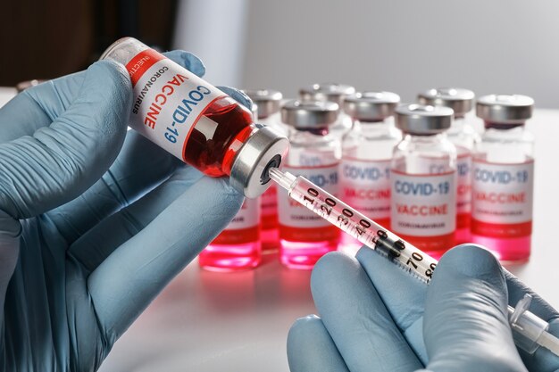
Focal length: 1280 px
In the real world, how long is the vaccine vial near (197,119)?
around 5.7 cm
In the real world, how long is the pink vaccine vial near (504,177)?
around 5.7 cm
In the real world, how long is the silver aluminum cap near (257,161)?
around 1.9 cm
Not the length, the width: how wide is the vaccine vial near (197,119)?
2.1 cm, roughly.
